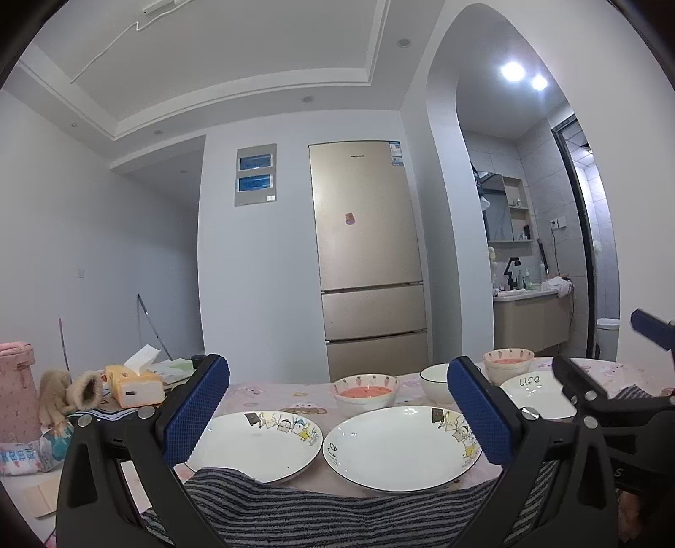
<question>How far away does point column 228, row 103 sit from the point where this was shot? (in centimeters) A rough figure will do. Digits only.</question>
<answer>154</answer>
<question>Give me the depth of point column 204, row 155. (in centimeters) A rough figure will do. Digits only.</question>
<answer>176</answer>
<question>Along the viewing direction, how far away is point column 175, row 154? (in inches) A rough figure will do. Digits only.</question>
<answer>76</answer>
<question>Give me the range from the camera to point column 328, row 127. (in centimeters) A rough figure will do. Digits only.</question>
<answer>180</answer>
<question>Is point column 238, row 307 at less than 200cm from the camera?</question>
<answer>yes</answer>
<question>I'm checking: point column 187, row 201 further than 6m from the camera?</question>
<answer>no</answer>
